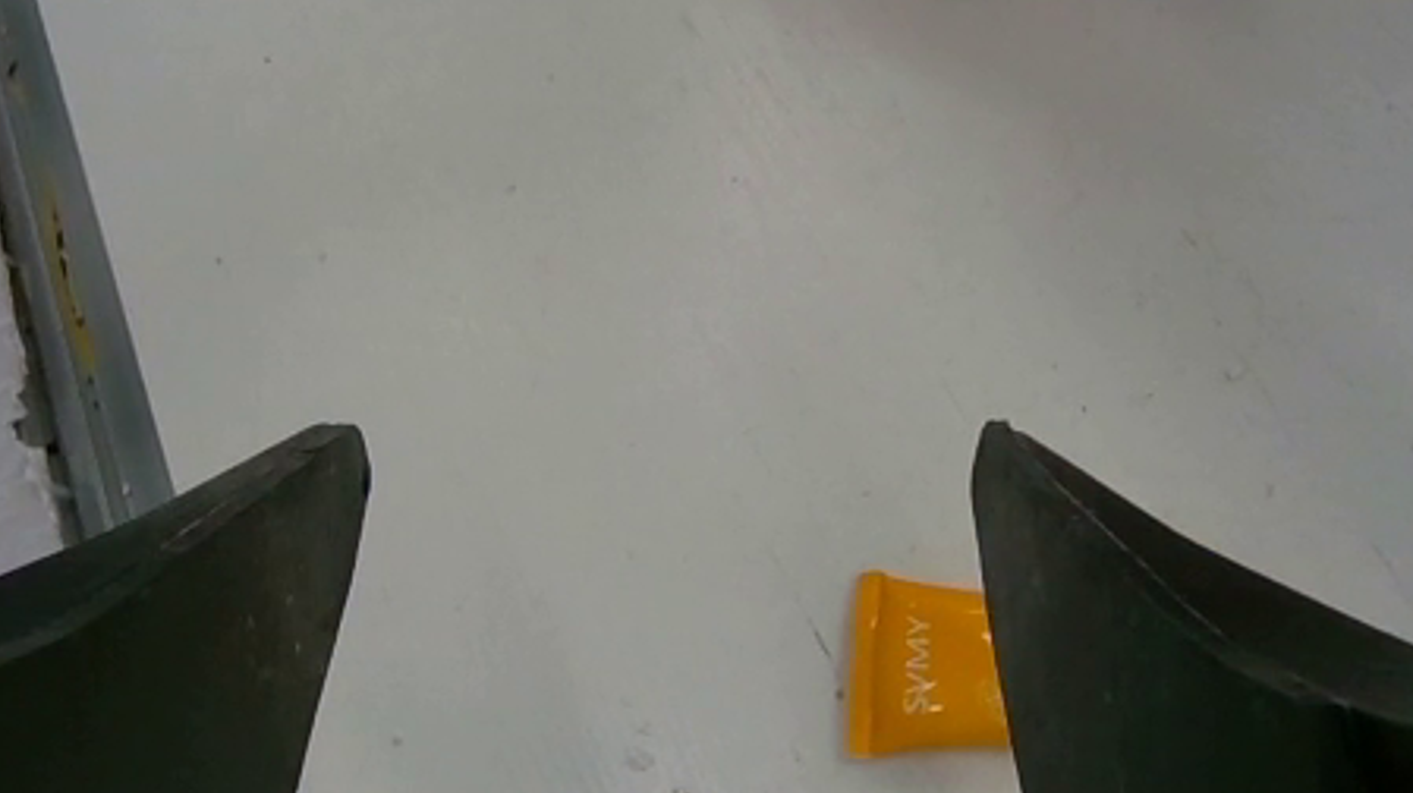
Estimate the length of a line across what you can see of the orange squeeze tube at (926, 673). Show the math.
Actual size ≈ 3.9 cm
Endpoints: (926, 583), (926, 747)
Size in the image = 747 - 583 = 164 px
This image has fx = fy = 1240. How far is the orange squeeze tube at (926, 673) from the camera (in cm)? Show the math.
Depth = focal length * actual size / size in the image = 1240 * 3.9 / 164 = 29.5 cm
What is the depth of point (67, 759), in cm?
8.3
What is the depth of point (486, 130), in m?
0.403
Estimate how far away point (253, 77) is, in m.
0.432
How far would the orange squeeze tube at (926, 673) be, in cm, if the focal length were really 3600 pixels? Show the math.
Depth = focal length * actual size / size in the image = 3600 * 3.9 / 164 = 85.6 cm
